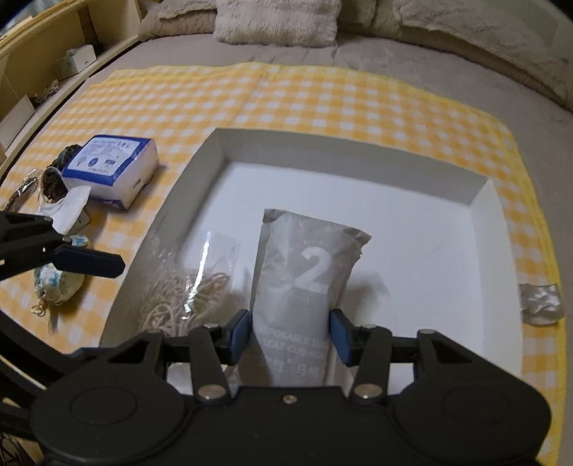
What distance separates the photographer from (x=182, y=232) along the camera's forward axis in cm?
24.9

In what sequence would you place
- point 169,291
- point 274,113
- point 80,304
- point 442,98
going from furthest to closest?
point 442,98, point 274,113, point 80,304, point 169,291

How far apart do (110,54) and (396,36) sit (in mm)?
913

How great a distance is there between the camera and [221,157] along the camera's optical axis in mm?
294

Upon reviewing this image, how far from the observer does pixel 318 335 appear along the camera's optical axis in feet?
0.407

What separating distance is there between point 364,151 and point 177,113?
329 millimetres

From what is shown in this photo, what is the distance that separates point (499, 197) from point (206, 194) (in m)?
0.380

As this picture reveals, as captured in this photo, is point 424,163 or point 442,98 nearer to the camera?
point 424,163

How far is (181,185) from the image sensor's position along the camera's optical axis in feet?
0.780

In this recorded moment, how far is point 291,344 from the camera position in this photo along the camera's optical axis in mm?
122

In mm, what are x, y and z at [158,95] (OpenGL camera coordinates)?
(-269, 306, -418)

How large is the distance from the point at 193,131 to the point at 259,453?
407mm

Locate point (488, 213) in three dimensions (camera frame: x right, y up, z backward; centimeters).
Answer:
(20.7, 3.7, -22.5)

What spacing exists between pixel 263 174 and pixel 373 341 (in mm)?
248

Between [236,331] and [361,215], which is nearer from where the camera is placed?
[236,331]

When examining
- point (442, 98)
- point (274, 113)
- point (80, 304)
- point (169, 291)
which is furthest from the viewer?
point (442, 98)

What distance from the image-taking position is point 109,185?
240mm

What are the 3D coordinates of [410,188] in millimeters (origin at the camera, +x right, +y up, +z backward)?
(131, 68, -274)

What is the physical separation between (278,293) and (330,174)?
198mm

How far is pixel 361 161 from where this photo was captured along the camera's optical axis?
267 millimetres

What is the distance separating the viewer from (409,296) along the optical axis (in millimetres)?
219

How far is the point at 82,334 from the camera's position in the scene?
19.8 cm

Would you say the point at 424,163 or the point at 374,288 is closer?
the point at 374,288
